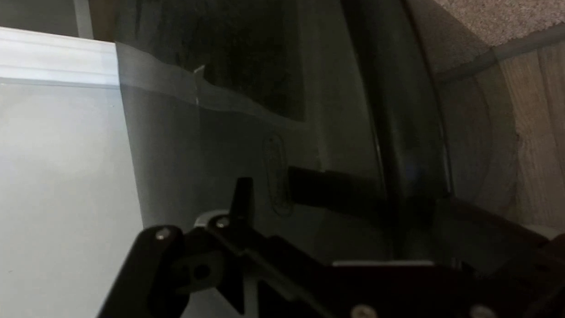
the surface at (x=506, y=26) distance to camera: 59 centimetres
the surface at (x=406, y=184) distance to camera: 13 centimetres
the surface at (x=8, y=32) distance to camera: 36 centimetres
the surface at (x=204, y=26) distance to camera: 21 centimetres
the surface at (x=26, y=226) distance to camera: 35 centimetres
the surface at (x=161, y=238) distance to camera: 10 centimetres
